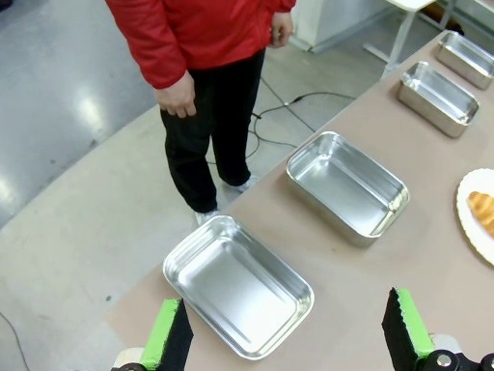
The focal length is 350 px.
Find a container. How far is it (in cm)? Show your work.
Location: (344, 185)
Edge pixels: (303, 146), (390, 224)
Apparent size = √((390 − 303)² + (224 − 146)²) = 117 px
Real size ≈ 19.0 cm
Depth = focal length × real size ÷ apparent size = 350 × 19.0 ÷ 117 = 56.8 cm
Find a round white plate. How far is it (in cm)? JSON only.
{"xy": [484, 181], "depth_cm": 60.4}
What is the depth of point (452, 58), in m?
0.766
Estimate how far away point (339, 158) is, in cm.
59.7
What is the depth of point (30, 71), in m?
2.008
